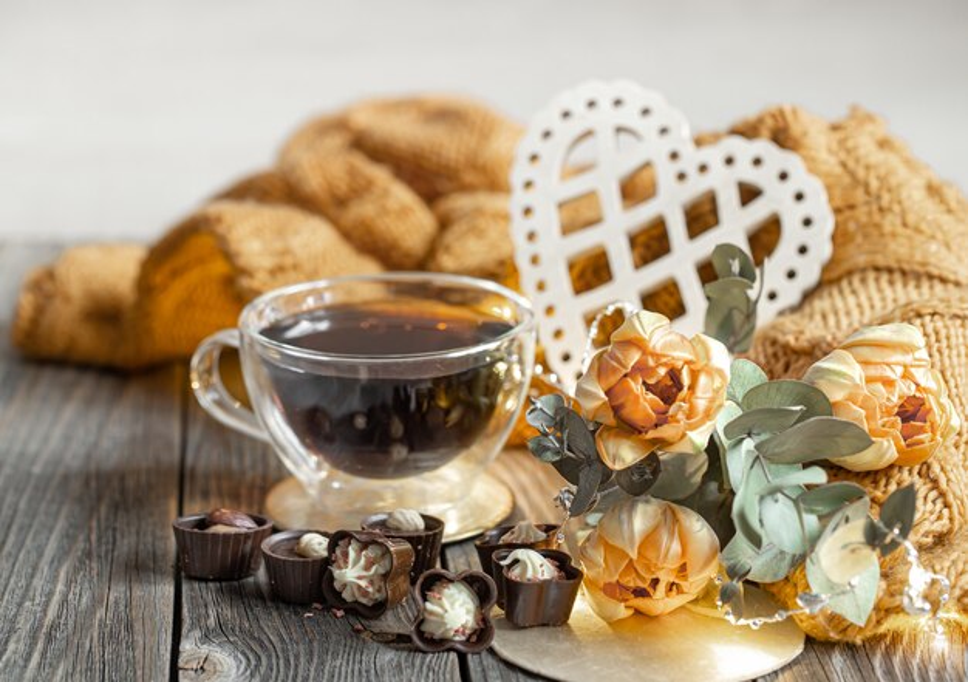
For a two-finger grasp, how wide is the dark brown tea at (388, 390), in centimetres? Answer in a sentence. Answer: To fit around the dark brown tea at (388, 390), the fingers should spread 8.2 centimetres.
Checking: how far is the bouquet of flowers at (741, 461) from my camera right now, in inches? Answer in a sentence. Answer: The range from the camera to the bouquet of flowers at (741, 461) is 28.4 inches.
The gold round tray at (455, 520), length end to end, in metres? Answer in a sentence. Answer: The overall length of the gold round tray at (455, 520) works out to 0.089 metres.
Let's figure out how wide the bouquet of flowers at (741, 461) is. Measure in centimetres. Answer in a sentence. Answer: The width of the bouquet of flowers at (741, 461) is 13.1 centimetres.
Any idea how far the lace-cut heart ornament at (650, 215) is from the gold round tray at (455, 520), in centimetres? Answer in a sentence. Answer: Going straight from the lace-cut heart ornament at (650, 215) to the gold round tray at (455, 520) covers 15.6 centimetres.
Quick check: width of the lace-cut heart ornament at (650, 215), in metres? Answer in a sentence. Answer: The lace-cut heart ornament at (650, 215) measures 0.127 metres across.
